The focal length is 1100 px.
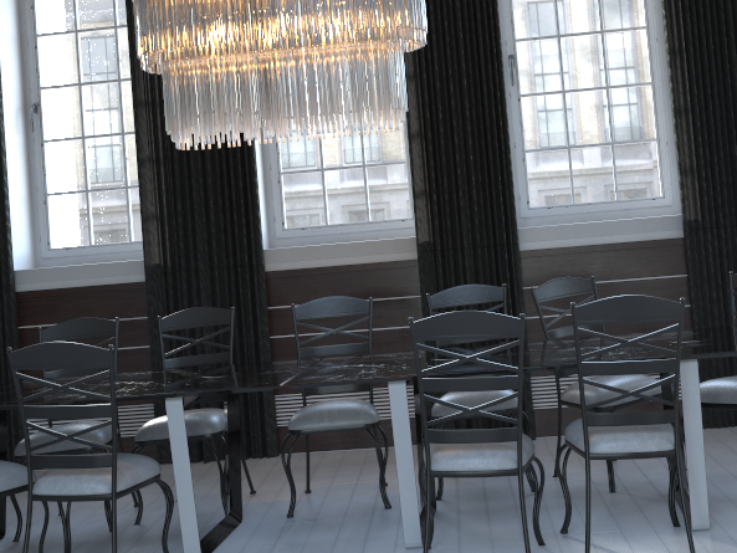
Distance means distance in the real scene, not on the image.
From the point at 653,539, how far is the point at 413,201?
2.72m

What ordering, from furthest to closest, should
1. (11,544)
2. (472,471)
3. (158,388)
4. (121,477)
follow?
1. (11,544)
2. (158,388)
3. (121,477)
4. (472,471)

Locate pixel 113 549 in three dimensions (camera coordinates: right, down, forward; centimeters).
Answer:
(-92, 98, 418)

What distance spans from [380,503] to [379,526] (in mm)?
395

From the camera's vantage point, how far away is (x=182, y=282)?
6.66m

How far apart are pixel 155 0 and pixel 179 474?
200cm

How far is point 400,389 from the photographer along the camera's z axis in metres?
4.32

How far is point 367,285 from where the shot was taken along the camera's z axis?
6543 millimetres

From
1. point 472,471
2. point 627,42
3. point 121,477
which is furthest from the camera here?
point 627,42

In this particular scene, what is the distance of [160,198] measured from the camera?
21.9 ft

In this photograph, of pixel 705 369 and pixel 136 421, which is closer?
pixel 705 369

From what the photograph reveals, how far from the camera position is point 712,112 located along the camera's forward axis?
6114mm

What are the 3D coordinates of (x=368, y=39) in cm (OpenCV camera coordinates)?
(0, -99, 454)

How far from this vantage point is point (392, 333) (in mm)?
6533

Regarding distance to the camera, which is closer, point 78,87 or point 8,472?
point 8,472

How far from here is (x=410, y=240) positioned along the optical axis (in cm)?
648

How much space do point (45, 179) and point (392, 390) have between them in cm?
376

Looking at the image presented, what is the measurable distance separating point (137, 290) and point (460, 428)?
211 centimetres

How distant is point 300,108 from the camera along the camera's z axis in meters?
4.59

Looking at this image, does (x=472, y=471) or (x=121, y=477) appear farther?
(x=121, y=477)

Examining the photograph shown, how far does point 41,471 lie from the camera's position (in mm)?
6896

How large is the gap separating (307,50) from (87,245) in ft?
10.3

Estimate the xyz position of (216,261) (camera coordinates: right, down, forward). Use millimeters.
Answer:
(-892, -93, 6607)
